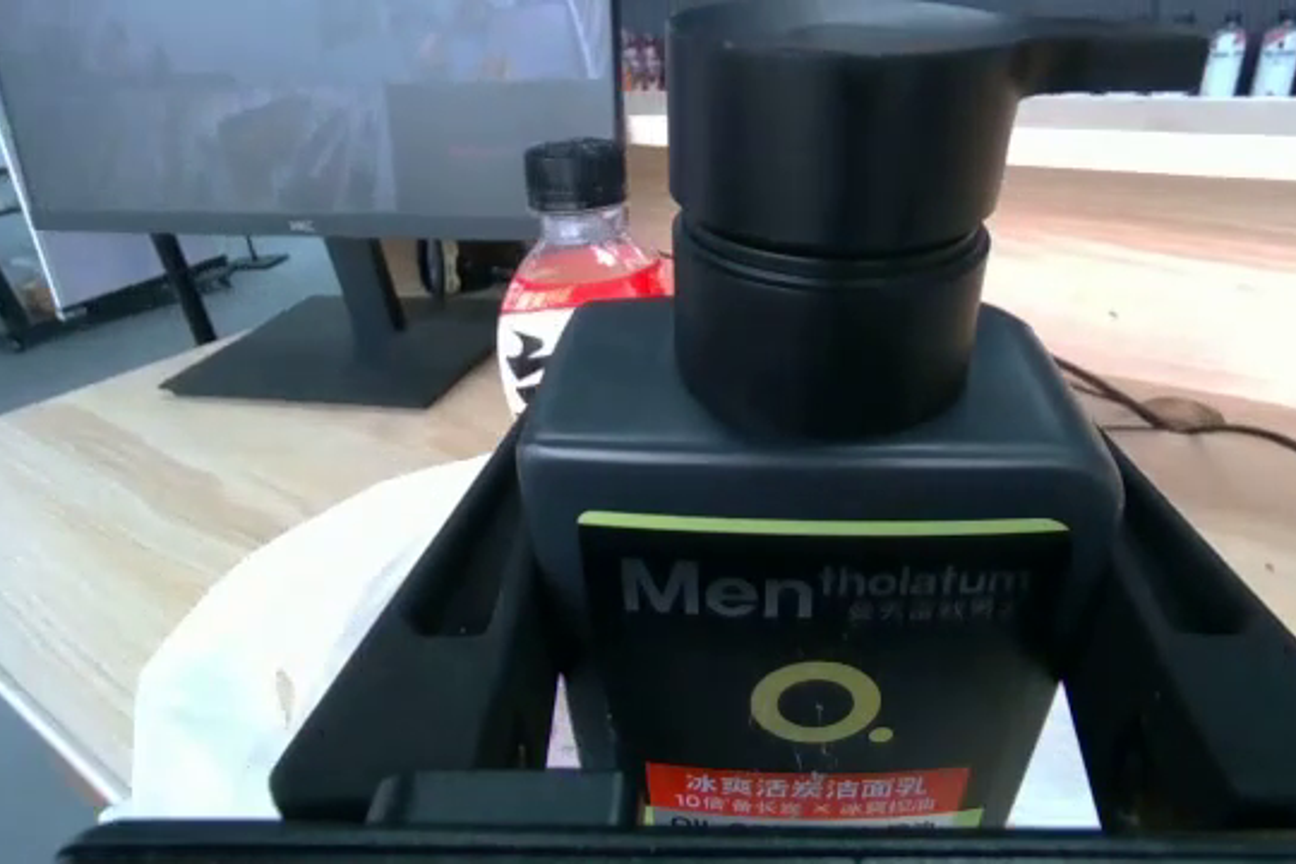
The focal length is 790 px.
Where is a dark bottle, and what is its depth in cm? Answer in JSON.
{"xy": [819, 476], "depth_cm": 8.2}
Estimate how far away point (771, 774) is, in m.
0.103
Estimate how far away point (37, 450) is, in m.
0.501
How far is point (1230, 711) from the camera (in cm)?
7.1
